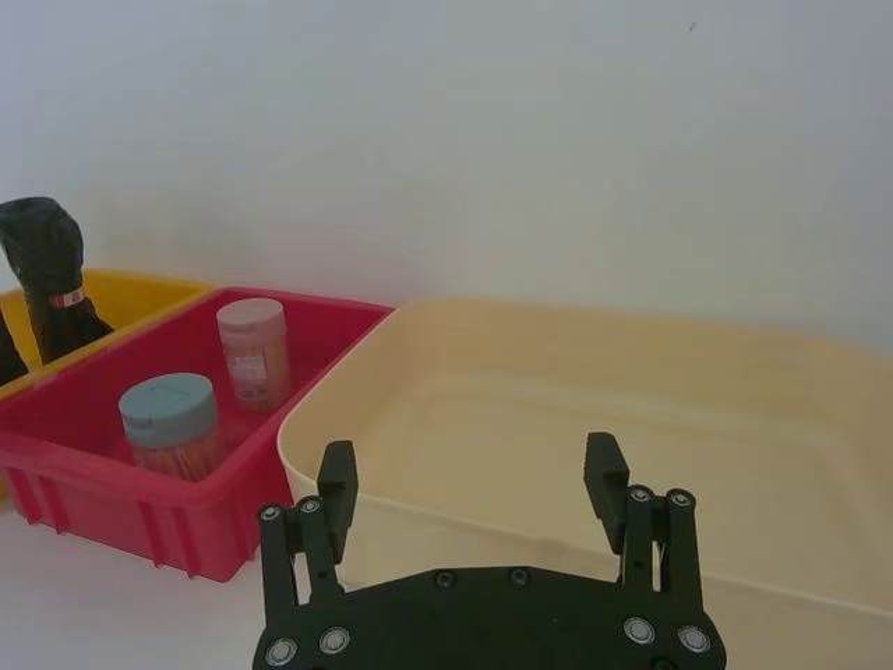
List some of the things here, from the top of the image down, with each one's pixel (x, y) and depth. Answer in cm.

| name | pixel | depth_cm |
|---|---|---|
| black plastic bag | [42, 244] | 39.6 |
| yellow plastic bin | [127, 300] | 53.2 |
| jar with pink lid | [251, 331] | 40.4 |
| black plastic bag | [11, 365] | 38.8 |
| jar with blue lid | [170, 420] | 29.3 |
| beige plastic bin | [469, 422] | 43.0 |
| red plastic bin | [66, 458] | 28.2 |

